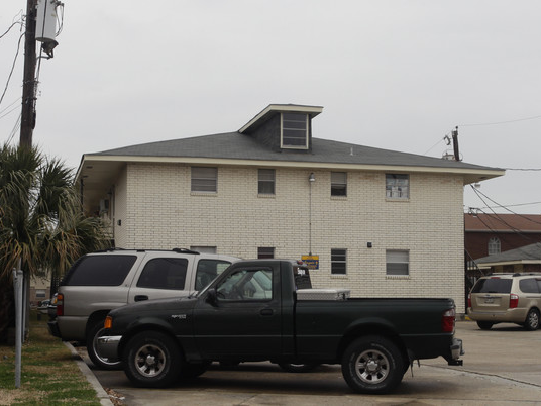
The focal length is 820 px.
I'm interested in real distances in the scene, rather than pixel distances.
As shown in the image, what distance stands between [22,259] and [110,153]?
11409mm

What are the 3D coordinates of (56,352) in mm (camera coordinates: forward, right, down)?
(15429, -4043, 2826)

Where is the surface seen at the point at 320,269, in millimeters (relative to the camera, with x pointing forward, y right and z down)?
(28613, 1751, 2317)

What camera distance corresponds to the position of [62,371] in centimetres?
1233

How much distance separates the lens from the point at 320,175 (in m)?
29.1

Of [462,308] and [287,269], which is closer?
[287,269]

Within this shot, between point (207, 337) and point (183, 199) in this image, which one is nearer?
point (207, 337)

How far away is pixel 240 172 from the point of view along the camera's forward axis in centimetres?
2841

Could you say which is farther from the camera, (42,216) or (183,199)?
(183,199)

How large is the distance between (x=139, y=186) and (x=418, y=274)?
1039 cm

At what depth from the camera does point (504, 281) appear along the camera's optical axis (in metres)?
24.2

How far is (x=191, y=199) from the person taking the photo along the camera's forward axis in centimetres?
2785

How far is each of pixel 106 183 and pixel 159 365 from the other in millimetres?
22108

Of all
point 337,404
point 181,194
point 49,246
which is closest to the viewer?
point 337,404

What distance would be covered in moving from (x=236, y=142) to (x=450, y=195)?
8226 millimetres

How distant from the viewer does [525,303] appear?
78.3 ft

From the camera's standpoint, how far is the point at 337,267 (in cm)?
2891

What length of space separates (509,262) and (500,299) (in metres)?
13.9

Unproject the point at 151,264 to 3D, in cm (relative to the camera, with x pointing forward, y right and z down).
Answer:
(1409, -204, 105)

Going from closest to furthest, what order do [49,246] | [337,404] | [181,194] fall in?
[337,404], [49,246], [181,194]

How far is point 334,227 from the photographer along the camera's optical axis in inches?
1140

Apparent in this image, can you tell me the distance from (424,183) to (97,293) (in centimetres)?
1830

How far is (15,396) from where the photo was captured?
31.3ft
